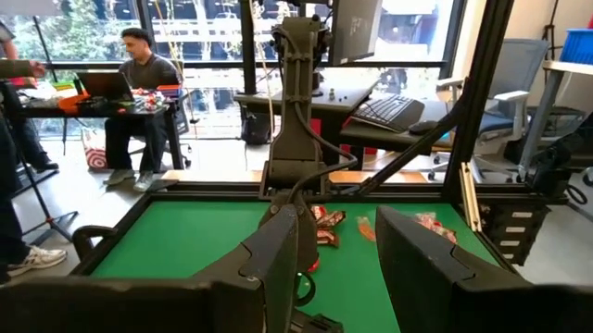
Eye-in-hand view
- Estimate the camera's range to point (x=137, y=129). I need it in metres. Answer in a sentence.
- Seen from the camera, point (x=137, y=129) lies at a depth of 2.320 m.
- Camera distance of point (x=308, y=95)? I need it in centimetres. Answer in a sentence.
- Measured from the camera, point (x=308, y=95) is 39.6 cm away.
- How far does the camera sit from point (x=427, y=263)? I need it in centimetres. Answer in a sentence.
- The z-distance from the camera to point (x=427, y=263) is 6.7 cm.
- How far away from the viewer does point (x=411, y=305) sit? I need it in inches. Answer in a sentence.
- The z-distance from the camera to point (x=411, y=305) is 3.0 in.
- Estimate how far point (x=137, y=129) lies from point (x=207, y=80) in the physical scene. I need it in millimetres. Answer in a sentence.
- The direct distance between point (x=207, y=80) and point (x=137, y=129) works out to 1208 mm.
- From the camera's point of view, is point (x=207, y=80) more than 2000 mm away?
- yes
